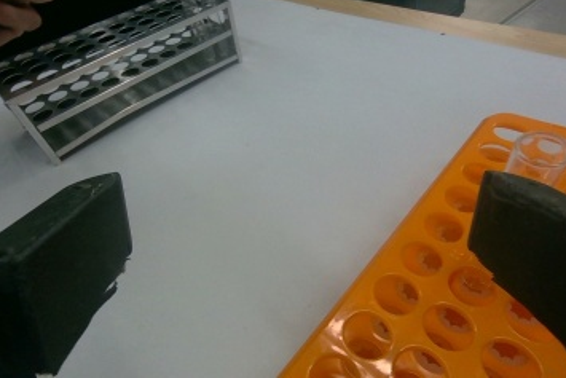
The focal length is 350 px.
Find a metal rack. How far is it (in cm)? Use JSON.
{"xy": [59, 83], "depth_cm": 30.6}
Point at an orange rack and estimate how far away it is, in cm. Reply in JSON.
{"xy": [423, 321], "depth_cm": 13.9}
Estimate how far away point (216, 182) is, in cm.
28.6
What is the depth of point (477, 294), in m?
0.144
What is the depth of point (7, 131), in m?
0.396
